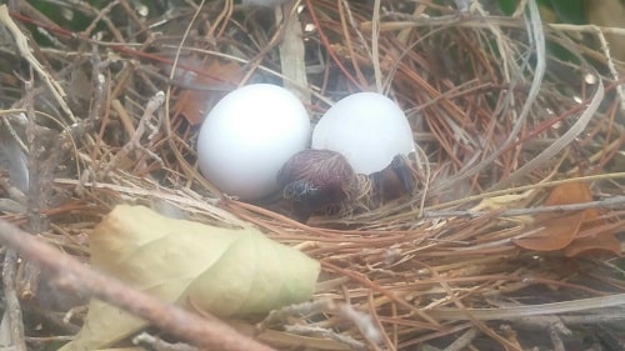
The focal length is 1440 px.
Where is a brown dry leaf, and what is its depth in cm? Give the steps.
Location: (559, 222)
Edges: (534, 249), (586, 184)
Size in the image = √((586 − 534)² + (249 − 184)²) = 83 px
True size ≈ 1.8 cm
Distance = focal length × true size / size in the image = 1440 × 1.8 / 83 = 31.2 cm
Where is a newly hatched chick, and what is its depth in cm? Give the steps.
Location: (339, 182)
Edges: (279, 184), (414, 181)
Size in the image = √((414 − 279)² + (184 − 181)²) = 135 px
True size ≈ 3.1 cm
Distance = focal length × true size / size in the image = 1440 × 3.1 / 135 = 33.1 cm
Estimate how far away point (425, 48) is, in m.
0.379
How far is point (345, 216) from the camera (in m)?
0.340
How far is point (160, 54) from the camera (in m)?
0.370
